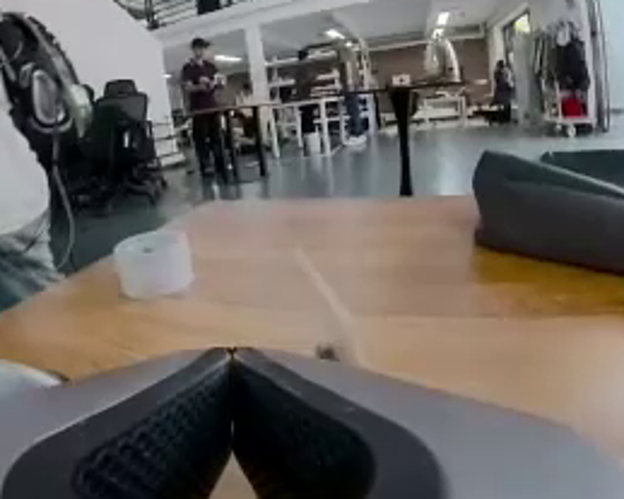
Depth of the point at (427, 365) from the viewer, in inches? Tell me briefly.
13.0 in or so.
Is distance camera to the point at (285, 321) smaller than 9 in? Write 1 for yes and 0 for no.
0
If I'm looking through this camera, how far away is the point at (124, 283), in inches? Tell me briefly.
About 18.6 in.
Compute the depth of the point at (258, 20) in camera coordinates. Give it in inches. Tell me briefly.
I'd estimate 197.0 in.
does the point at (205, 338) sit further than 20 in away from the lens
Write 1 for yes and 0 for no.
0
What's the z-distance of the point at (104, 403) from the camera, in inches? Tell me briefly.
Approximately 2.8 in.
